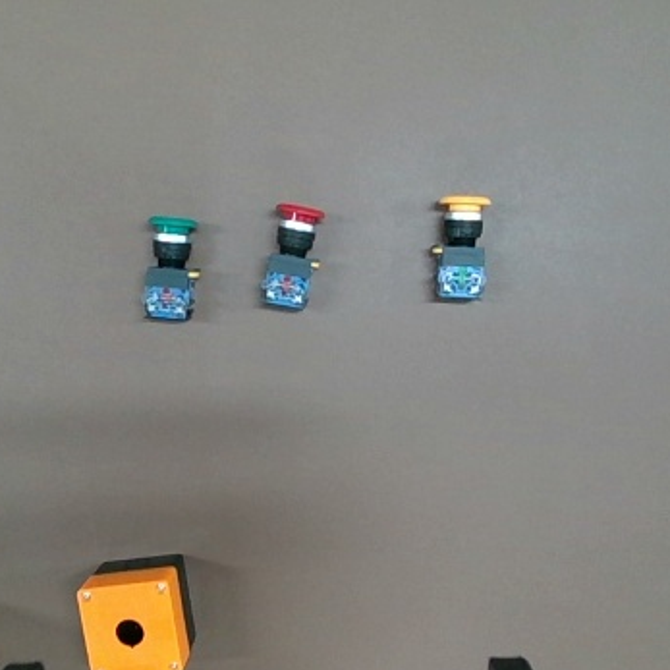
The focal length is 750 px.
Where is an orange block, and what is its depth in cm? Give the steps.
Location: (139, 630)
Edge pixels: (81, 627), (190, 613)
Span in pixels = √((190 - 81)² + (627 - 613)²) = 110 px
Actual span ≈ 8.4 cm
Distance from the camera = focal length × actual span / span in pixels = 750 × 8.4 / 110 = 57.3 cm
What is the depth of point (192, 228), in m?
0.580
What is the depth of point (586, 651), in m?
0.639
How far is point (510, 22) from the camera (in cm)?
57.1
